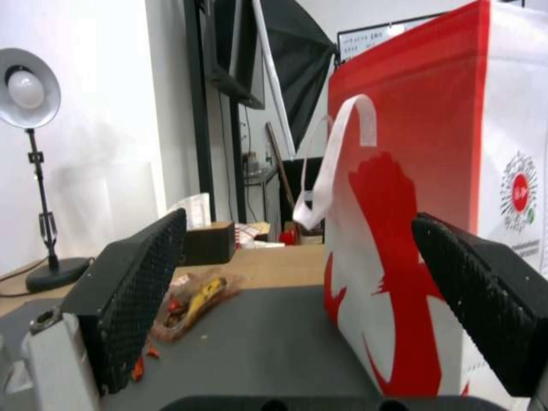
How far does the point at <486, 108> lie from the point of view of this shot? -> Maybe 16.2 centimeters.
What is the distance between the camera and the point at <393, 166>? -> Estimated at 22.8 centimeters.
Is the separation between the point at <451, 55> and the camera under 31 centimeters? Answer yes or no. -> yes
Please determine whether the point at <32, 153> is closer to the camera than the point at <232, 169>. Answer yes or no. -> yes
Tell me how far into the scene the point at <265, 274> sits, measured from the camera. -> It's 67.7 centimeters away.
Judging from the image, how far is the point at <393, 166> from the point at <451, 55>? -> I'd say 7.4 centimeters.
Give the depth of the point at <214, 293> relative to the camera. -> Maybe 54.3 centimeters.
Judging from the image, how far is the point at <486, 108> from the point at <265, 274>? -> I'd say 56.2 centimeters.
